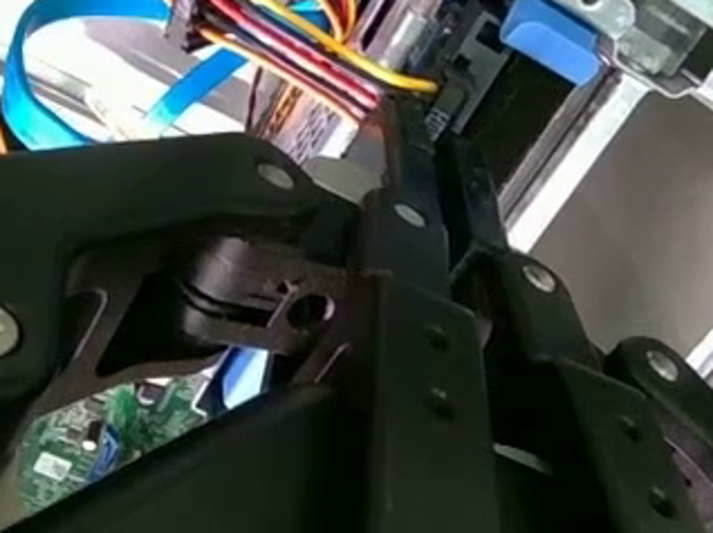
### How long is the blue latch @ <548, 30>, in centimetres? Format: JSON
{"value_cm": 1.8}

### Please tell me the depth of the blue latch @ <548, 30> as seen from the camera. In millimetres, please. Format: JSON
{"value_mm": 144}

